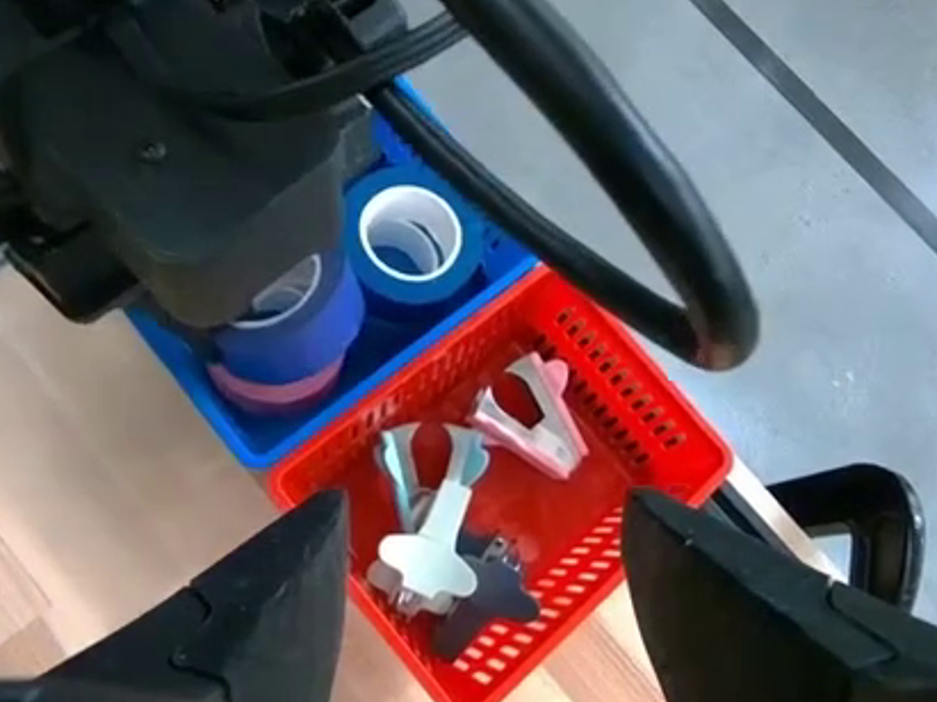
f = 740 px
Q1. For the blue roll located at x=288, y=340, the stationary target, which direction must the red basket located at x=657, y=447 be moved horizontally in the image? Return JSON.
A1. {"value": "left"}

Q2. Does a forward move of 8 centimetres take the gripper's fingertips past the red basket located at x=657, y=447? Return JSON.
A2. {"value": false}

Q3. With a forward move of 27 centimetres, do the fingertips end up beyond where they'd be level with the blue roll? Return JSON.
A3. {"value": true}

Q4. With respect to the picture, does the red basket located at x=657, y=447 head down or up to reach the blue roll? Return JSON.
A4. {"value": "up"}

